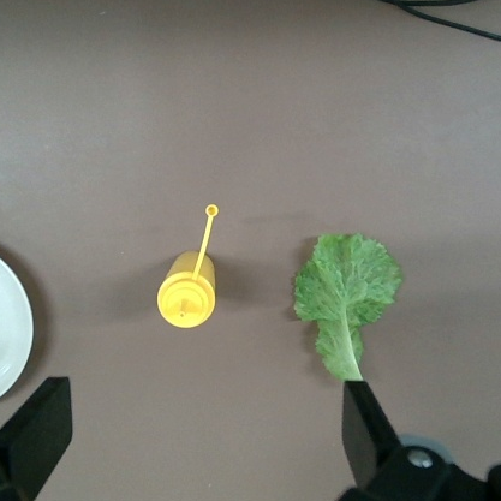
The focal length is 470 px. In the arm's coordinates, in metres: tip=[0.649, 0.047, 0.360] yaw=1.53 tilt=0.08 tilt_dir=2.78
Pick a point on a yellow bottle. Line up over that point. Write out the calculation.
Yellow bottle: at (188, 293)
Going straight down, the gripper lands at: (221, 263)
Offset right in the image ≈ -0.026 m
Offset up in the image ≈ -0.005 m
Image right, in the arm's axes = (cos(yaw), sin(yaw)) = (cos(1.53), sin(1.53)) = (0.041, 0.999)
Image up, in the arm's axes = (-sin(yaw), cos(yaw)) = (-0.999, 0.041)
Move = offset right · image right + offset up · image up = -0.026 · (0.041, 0.999) + (-0.005) · (-0.999, 0.041) = (0.004, -0.026) m
New position = tip + move = (0.649, 0.047) + (0.004, -0.026) = (0.653, 0.021) m
Distance to move = √(0.004² + (-0.026)²) = 0.026 m
Lined up before moving (within 0.02 m)? 0.026 ≥ 0.02, so no
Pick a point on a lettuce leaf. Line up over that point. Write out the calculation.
Lettuce leaf: at (346, 293)
Going straight down, the gripper lands at: (221, 263)
Offset right in the image ≈ 0.136 m
Offset up in the image ≈ -0.033 m
Image right, in the arm's axes = (cos(yaw), sin(yaw)) = (cos(1.53), sin(1.53)) = (0.041, 0.999)
Image up, in the arm's axes = (-sin(yaw), cos(yaw)) = (-0.999, 0.041)
Move = offset right · image right + offset up · image up = 0.136 · (0.041, 0.999) + (-0.033) · (-0.999, 0.041) = (0.039, 0.135) m
New position = tip + move = (0.649, 0.047) + (0.039, 0.135) = (0.688, 0.182) m
Distance to move = √(0.039² + 0.135²) = 0.141 m
Lined up before moving (within 0.02 m)? 0.141 ≥ 0.02, so no
